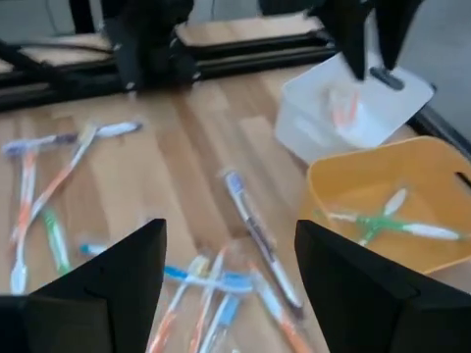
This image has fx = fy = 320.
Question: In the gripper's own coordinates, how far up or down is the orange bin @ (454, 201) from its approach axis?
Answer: You'd move 10.4cm down.

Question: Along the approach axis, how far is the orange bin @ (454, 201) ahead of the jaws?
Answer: 25.1cm forward.

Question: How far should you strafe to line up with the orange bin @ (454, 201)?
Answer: Probably 29.4cm right.

